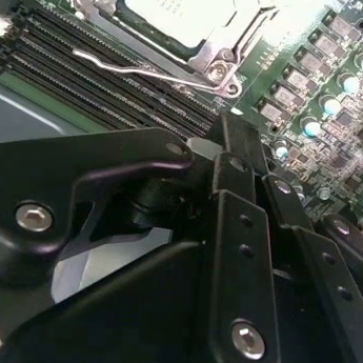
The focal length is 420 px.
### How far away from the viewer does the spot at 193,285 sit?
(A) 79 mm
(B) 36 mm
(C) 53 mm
A

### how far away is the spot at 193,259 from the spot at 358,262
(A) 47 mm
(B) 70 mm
A

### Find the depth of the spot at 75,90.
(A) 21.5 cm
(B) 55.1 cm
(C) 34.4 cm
A

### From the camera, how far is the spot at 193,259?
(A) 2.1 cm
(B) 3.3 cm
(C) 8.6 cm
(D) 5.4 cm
C

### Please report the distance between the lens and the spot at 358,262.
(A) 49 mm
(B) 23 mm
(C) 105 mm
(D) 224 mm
C

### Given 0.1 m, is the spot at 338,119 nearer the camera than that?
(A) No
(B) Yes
A

